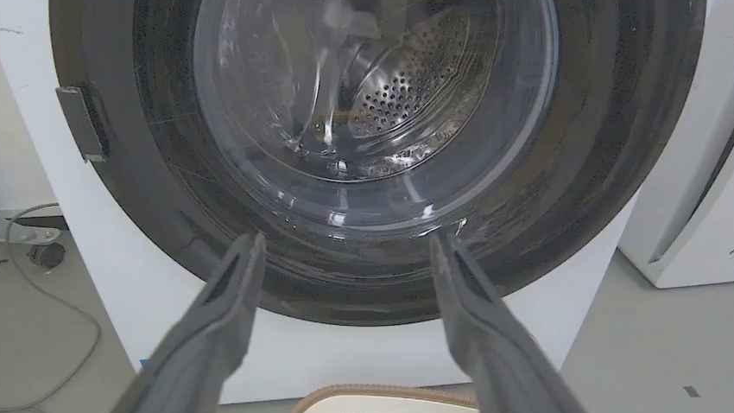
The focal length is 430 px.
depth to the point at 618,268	89.6 cm.
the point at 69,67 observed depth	31.0 cm.
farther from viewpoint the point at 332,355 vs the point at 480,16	The point at 332,355.
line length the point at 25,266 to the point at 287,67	89.2 cm.
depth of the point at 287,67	39.4 cm.
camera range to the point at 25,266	89.4 cm.
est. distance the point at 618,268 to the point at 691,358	23.0 cm.
